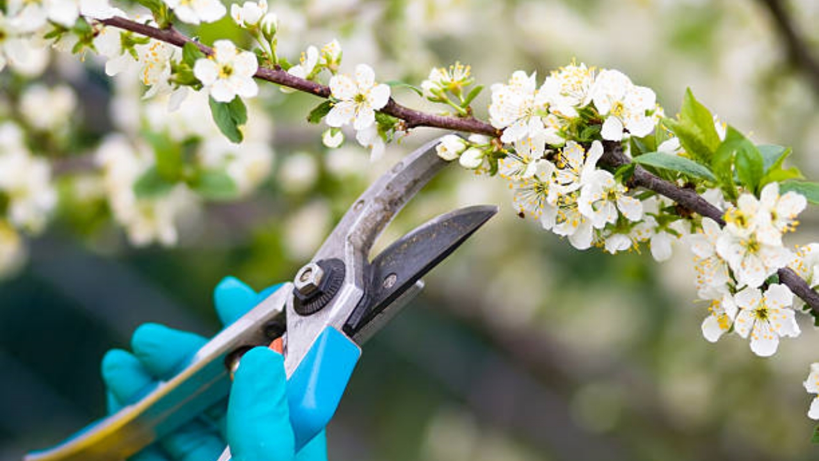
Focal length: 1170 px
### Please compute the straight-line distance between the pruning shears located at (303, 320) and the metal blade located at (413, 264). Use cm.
4 centimeters

